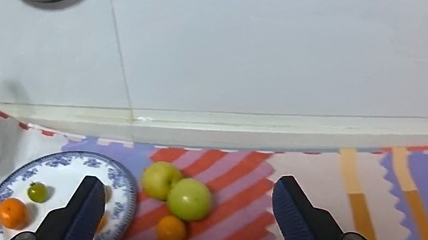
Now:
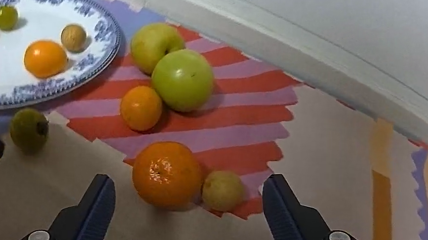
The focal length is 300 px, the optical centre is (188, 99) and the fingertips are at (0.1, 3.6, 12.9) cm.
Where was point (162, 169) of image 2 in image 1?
out of view
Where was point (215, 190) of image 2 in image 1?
out of view
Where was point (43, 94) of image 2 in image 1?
out of view
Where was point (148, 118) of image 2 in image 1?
[179, 237]
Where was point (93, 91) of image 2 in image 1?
[132, 227]
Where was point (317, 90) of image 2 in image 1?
[286, 153]
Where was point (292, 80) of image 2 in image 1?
[264, 154]
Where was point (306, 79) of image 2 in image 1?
[275, 149]
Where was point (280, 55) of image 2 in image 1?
[250, 140]
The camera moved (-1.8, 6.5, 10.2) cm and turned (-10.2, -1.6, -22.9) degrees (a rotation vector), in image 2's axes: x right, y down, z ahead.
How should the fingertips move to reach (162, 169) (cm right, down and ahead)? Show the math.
In image 1: out of view, so can't triangulate
Depth by eye ≈ 16.5 cm
Right of the camera = (x - centre x) * depth / focal length = (162 - 188) * 16.5 / 300 = -1.4 cm
Down from the camera = (y - centre y) * depth / focal length = (169 - 99) * 16.5 / 300 = 3.9 cm
From the fingertips = (right, down, depth) - fingertips = (-1.4, 3.9, 16.5) - (0.1, 3.6, 12.9) = (-1.5, 0.3, 3.6) cm
Would closing now pinch that exact spot? no
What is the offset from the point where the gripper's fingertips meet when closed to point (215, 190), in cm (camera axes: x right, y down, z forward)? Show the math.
In image 1: out of view, so can't triangulate
Depth by eye ≈ 17.3 cm
Right of the camera ≈ 1.6 cm
Down from the camera ≈ 5.5 cm
From the fingertips = (right, down, depth) - fingertips = (1.6, 5.5, 17.3) - (0.1, 3.6, 12.9) = (1.5, 1.9, 4.4) cm
Would closing now pinch that exact spot? no
